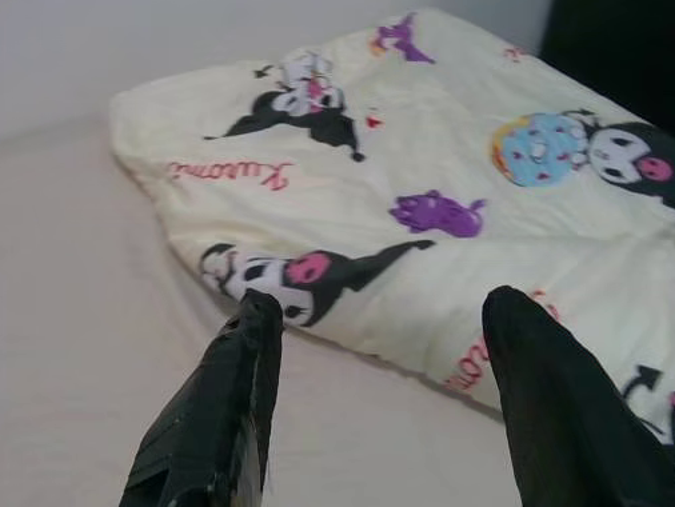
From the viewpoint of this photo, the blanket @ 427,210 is 63.5 cm away.
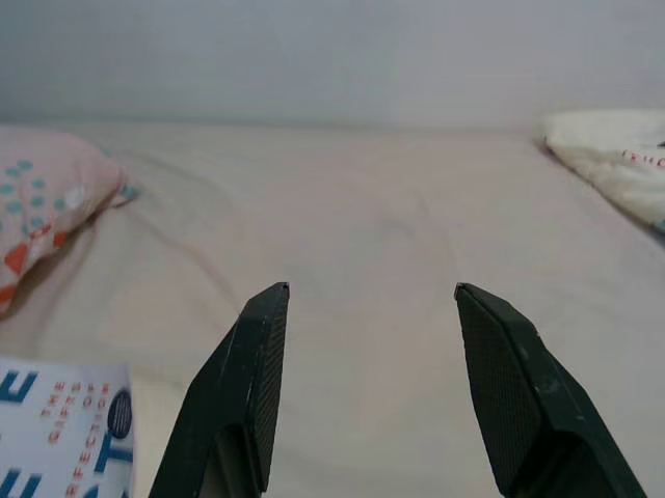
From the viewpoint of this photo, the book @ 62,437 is 29.6 cm away.
